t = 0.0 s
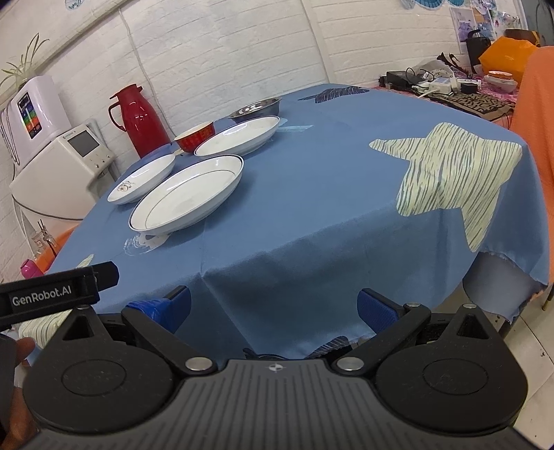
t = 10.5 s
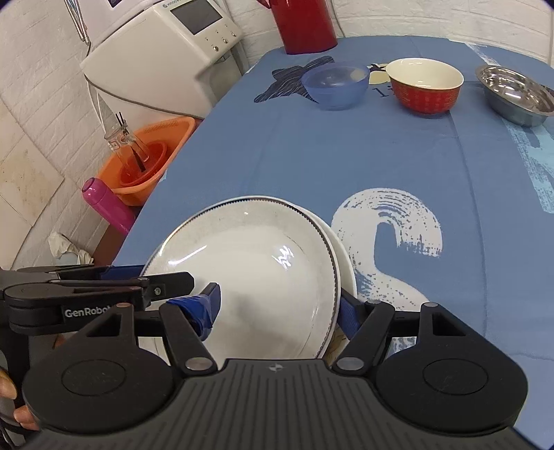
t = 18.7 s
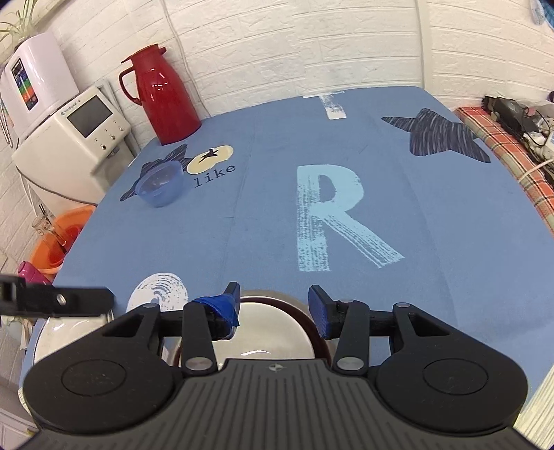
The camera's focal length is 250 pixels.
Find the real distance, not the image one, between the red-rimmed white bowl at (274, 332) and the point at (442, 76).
32.0in
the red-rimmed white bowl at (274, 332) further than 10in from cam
No
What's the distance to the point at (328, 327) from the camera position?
3.7in
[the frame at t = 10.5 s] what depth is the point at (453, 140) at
9.6in
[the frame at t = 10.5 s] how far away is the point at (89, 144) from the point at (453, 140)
39.8in
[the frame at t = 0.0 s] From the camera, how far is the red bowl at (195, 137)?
21.6in
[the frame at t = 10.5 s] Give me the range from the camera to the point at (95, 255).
25.6in
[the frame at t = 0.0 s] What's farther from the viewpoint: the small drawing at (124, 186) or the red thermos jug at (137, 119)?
The red thermos jug
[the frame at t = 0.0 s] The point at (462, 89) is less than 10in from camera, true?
No
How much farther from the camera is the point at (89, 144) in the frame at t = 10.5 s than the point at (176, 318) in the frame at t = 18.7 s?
24.5in
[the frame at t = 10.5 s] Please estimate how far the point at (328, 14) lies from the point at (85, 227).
39.2in
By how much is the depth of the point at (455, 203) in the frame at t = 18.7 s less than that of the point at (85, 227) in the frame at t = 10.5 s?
17.7in
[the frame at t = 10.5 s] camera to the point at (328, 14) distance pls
18.3in
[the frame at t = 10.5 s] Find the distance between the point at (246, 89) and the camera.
18.9in
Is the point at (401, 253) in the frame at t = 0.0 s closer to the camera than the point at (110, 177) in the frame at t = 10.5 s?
Yes
